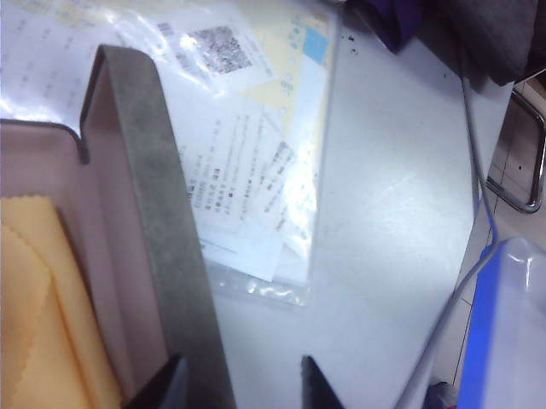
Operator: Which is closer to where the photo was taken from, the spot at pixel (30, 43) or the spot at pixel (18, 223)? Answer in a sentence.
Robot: Pretty sure it's the spot at pixel (18, 223).
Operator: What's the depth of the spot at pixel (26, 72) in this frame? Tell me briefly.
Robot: Around 17.8 centimeters.
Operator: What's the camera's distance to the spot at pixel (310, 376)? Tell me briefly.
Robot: Roughly 8.7 centimeters.
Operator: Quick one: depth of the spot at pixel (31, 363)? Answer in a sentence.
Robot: It's about 13.9 centimeters away.
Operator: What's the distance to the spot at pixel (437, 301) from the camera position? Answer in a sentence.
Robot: I'd say 24.8 centimeters.
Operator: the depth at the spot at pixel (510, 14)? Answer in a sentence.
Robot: I'd estimate 31.8 centimeters.
